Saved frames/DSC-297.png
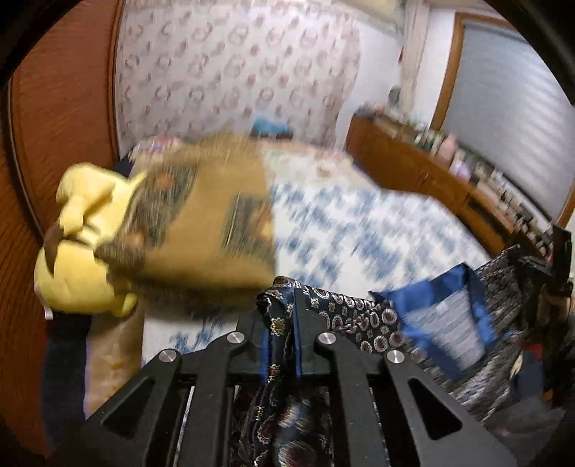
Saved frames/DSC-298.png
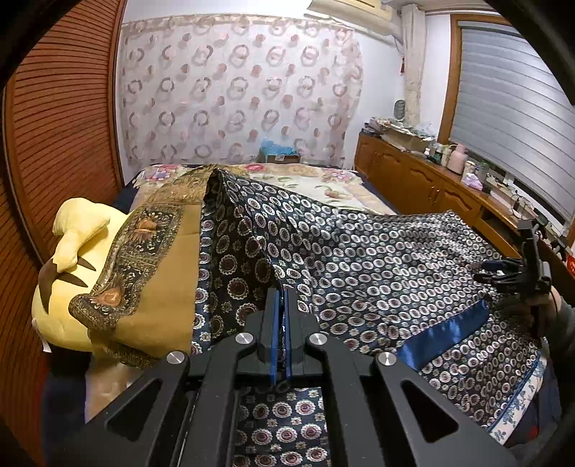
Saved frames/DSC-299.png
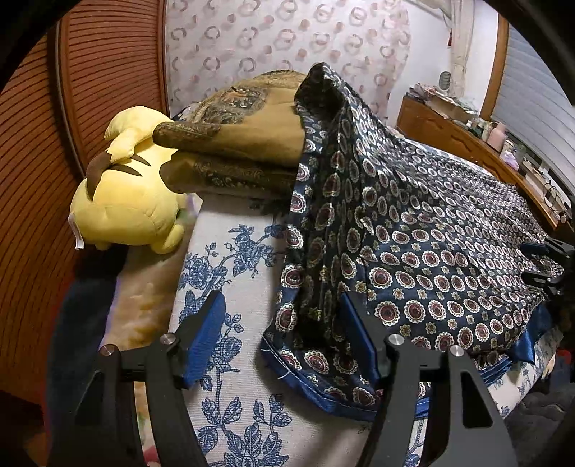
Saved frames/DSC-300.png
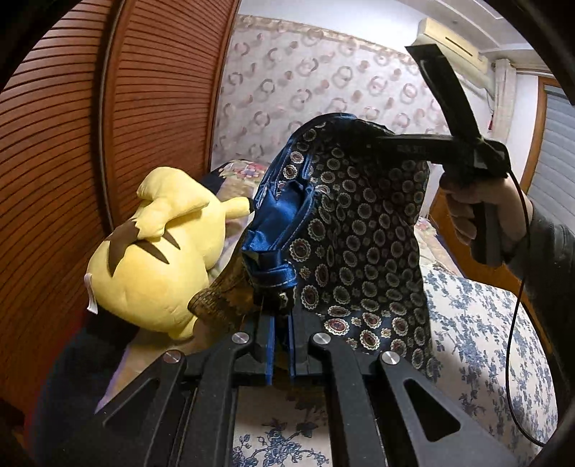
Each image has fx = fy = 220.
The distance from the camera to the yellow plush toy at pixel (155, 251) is 1ft.
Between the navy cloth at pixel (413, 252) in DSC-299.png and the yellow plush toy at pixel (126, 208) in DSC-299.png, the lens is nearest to the navy cloth.
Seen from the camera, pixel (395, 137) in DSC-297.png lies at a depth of 5ft.
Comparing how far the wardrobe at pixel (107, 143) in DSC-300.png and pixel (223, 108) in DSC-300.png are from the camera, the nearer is the wardrobe at pixel (107, 143) in DSC-300.png.
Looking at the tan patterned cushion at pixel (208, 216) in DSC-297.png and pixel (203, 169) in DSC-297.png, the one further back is pixel (203, 169) in DSC-297.png.
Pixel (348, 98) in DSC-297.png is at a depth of 6ft.
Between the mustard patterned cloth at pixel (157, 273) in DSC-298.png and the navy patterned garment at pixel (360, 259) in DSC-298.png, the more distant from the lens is the navy patterned garment.
